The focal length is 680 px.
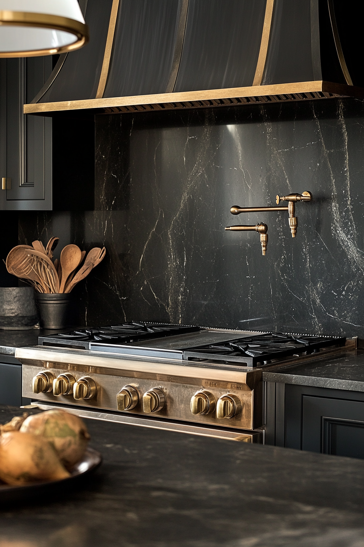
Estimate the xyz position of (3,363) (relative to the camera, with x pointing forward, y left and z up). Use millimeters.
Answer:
(2668, 695, -350)

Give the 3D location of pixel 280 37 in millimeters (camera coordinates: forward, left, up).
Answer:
(2449, -352, 844)

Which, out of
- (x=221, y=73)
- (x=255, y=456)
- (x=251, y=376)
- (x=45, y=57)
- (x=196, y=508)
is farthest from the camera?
(x=45, y=57)

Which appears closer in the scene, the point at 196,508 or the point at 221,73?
the point at 196,508

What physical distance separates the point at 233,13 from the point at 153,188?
88 centimetres

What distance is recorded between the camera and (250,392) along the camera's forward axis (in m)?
2.09

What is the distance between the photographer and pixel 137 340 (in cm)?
262

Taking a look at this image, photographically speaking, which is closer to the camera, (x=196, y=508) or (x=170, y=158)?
(x=196, y=508)

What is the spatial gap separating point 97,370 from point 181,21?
54.8 inches

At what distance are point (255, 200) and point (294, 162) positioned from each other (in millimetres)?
228

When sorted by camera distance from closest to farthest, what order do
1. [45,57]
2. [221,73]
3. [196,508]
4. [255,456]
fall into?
[196,508], [255,456], [221,73], [45,57]

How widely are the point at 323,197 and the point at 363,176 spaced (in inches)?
7.0

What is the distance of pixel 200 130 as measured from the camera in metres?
2.99

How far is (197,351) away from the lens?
2.28 meters

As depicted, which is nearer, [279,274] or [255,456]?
[255,456]

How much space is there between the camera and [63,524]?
0.83 m

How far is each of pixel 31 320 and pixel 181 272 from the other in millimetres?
751

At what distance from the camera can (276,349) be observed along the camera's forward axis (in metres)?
2.32

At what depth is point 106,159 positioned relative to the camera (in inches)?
130

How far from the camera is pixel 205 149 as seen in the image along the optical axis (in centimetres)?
298

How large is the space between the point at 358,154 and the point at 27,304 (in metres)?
1.63

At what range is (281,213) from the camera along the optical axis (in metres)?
2.80

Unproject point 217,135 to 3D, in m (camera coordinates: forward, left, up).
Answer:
(2.95, -0.15, 0.59)
